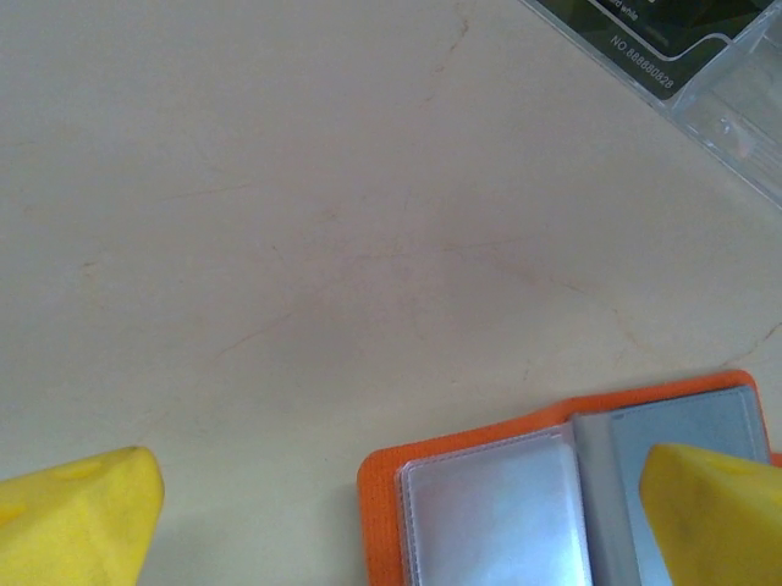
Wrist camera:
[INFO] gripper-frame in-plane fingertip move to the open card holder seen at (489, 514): Right by 2.7 cm, then down by 4.6 cm.
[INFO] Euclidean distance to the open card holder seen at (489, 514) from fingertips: 6.0 cm.
